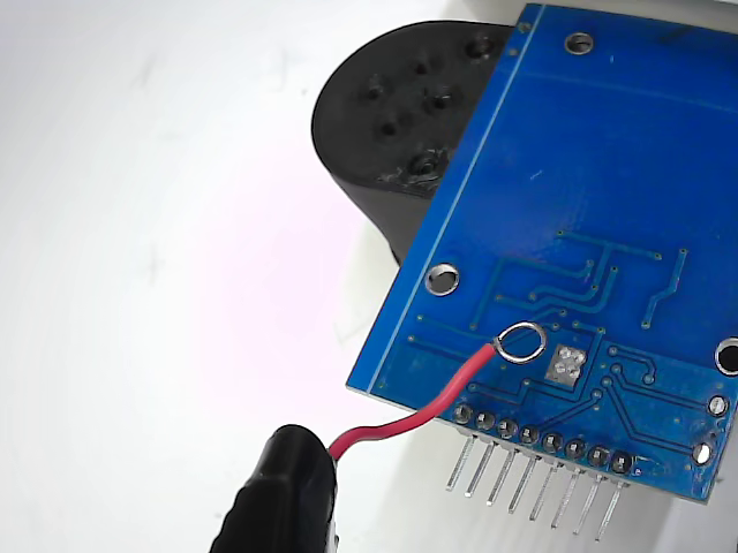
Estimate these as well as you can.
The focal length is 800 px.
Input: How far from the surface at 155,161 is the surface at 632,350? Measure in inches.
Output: 10.3 in
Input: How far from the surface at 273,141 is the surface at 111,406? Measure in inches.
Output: 5.2 in
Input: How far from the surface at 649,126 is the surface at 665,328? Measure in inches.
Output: 2.1 in
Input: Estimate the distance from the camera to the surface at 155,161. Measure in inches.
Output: 14.0 in
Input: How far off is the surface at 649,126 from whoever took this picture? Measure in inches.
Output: 7.2 in
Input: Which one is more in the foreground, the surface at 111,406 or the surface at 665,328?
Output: the surface at 665,328
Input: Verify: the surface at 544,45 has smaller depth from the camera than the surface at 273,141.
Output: yep
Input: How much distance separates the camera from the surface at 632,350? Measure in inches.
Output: 6.4 in
